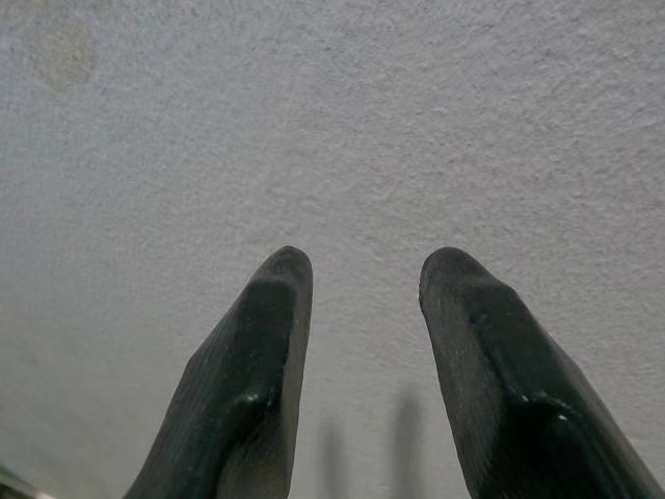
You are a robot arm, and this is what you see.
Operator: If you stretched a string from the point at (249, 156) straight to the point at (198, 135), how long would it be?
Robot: 0.022 m
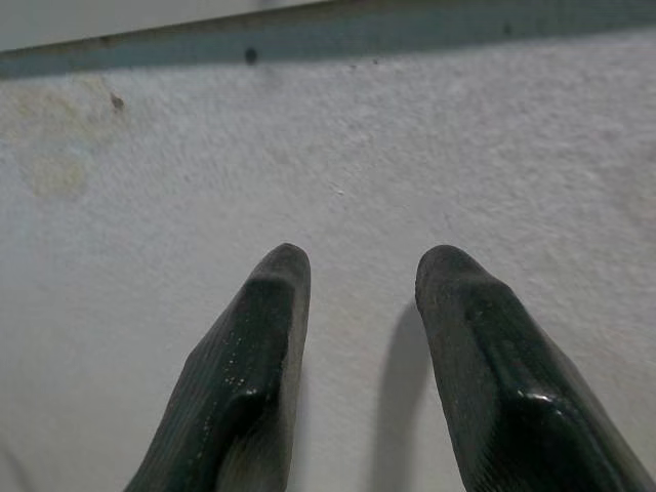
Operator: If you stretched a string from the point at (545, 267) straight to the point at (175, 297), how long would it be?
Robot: 0.139 m
